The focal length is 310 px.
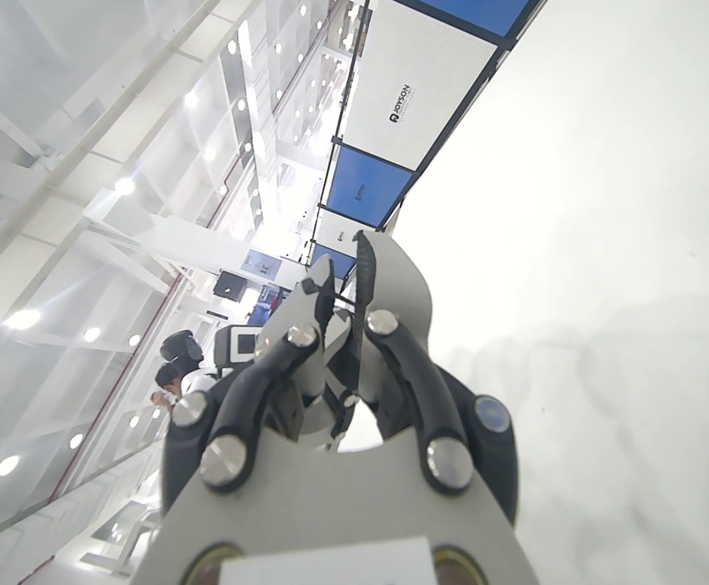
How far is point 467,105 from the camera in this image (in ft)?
7.323

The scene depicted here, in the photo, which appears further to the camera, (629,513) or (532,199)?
(532,199)

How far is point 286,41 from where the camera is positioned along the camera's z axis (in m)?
7.555

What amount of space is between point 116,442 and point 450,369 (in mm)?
10646

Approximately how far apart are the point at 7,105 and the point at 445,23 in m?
6.590

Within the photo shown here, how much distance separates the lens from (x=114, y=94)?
5344mm

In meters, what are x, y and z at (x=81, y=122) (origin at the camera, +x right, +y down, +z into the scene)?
(-5.235, -3.267, 5.060)

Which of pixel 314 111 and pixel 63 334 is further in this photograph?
pixel 314 111

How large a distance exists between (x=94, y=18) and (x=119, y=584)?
11.429m

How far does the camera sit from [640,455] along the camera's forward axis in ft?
0.389

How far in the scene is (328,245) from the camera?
4.751m

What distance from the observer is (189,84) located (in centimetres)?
559.1

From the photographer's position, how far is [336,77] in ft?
28.106

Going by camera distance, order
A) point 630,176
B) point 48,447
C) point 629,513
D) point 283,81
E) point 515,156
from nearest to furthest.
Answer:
point 629,513 → point 630,176 → point 515,156 → point 48,447 → point 283,81

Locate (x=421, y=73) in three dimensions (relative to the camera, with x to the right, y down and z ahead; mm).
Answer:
(526, -1688, 2083)

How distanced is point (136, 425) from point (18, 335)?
14.250ft

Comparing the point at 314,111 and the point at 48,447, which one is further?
the point at 314,111

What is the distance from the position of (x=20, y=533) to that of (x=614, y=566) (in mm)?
10242

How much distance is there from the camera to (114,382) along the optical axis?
24.830 ft

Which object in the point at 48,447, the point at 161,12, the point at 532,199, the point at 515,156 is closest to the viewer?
the point at 532,199

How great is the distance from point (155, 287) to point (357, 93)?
7329 mm

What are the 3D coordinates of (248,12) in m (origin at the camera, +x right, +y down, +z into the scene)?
(-2.484, -6.602, 6.073)

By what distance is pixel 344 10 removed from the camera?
8.279 meters
